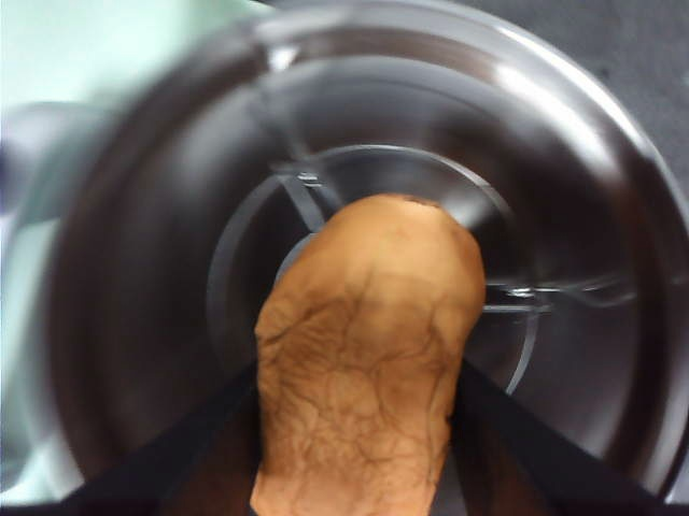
What's the z-distance of the potato located at x=366, y=367 from the camera? [m] Leave out the unit. 0.096
Tell me the distance from the viewpoint to pixel x=488, y=25. [m] Leave out the unit. 0.140
Let me check the distance from the potato located at x=366, y=367 to pixel x=136, y=371. [m] Leave out the unit. 0.079
